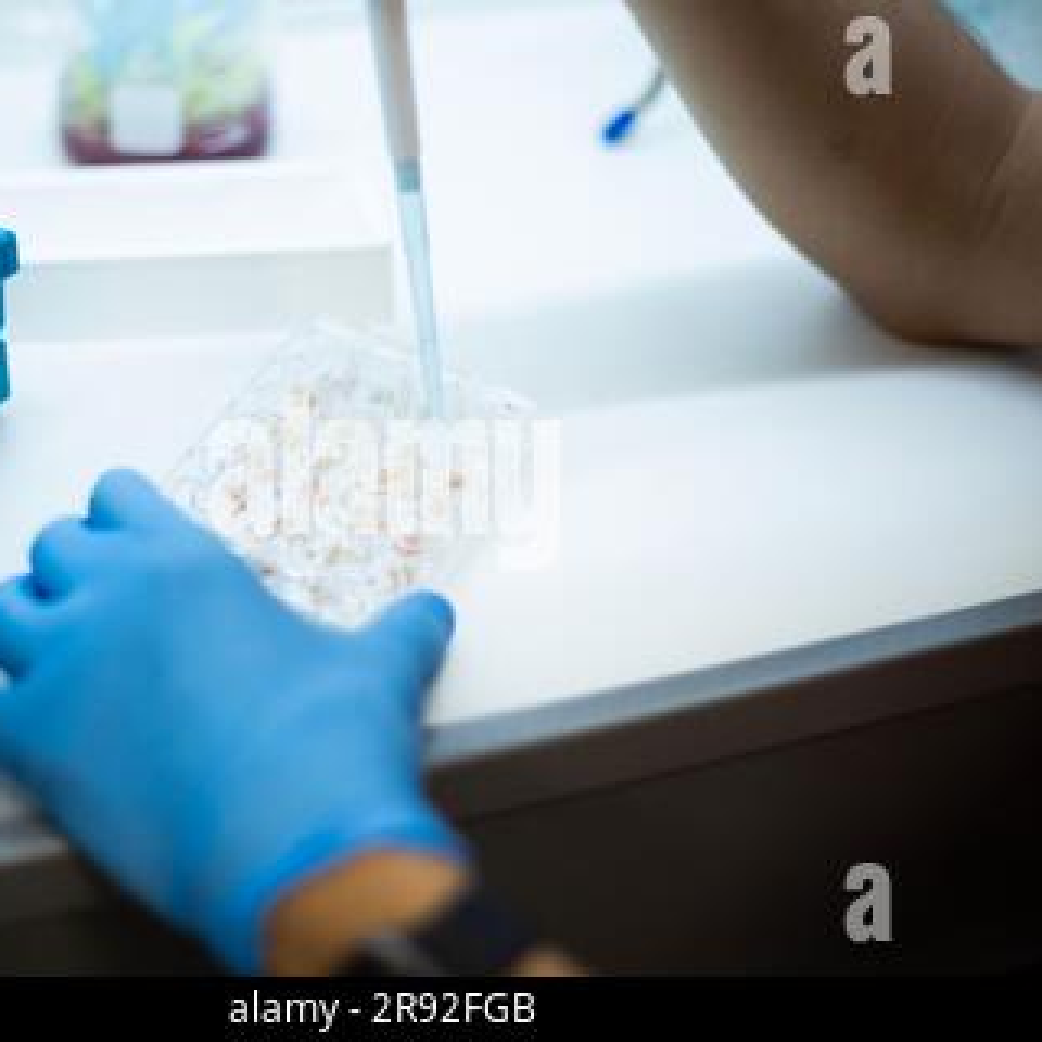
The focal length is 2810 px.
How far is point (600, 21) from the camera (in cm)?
117.7
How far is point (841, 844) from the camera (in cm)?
88.0
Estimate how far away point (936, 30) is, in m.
0.908
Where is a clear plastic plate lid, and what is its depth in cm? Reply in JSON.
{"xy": [350, 473], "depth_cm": 86.8}
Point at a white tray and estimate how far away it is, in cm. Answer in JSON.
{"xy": [193, 249], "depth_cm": 94.2}
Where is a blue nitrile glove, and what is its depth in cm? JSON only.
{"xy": [197, 714], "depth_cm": 73.4}
